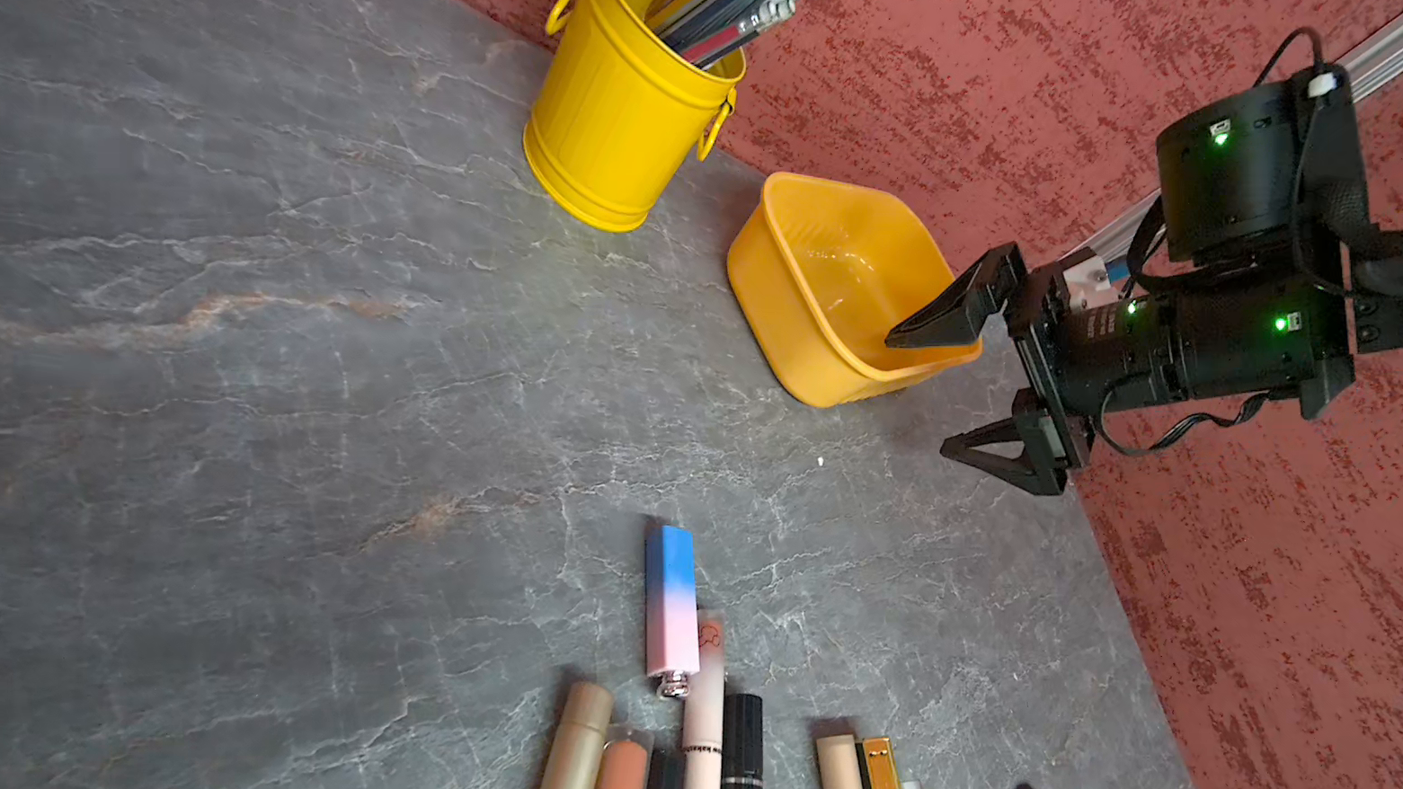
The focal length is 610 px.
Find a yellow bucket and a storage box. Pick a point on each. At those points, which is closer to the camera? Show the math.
Yellow bucket: at (618, 128), depth ≈ 34.8 cm
Storage box: at (785, 341), depth ≈ 42.8 cm
Comparison: 34.8 < 42.8
Closer to the camera: yellow bucket
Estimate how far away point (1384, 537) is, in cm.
57.4
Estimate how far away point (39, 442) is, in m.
0.199
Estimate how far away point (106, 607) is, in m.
0.193
